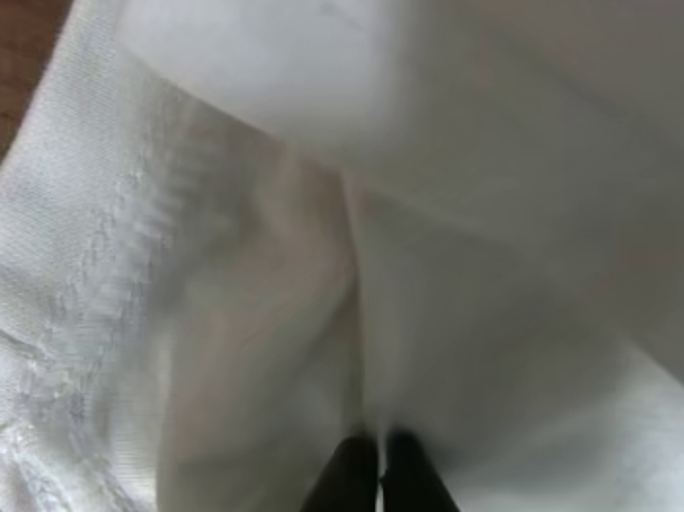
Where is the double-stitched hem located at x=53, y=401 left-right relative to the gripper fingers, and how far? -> 4.2 centimetres to the left
